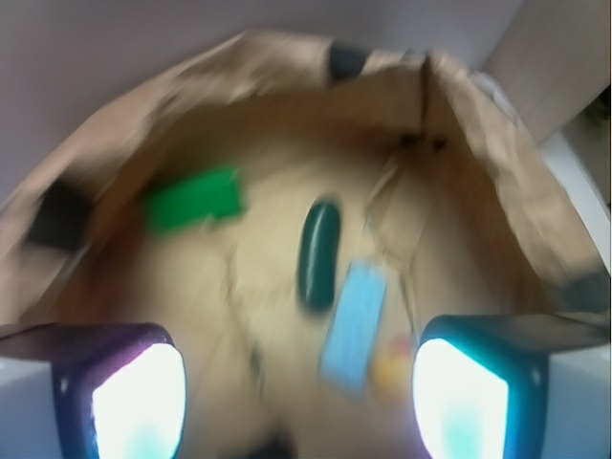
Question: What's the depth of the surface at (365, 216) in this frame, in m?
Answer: roughly 0.216 meters

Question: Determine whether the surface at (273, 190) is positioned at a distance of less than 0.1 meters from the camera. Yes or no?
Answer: no

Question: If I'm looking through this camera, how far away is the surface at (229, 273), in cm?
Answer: roughly 20.7 centimeters

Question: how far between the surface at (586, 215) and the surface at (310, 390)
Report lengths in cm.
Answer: roughly 23.3 centimeters

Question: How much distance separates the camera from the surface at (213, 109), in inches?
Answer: roughly 6.4 inches

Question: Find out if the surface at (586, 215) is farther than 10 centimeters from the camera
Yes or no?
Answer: yes

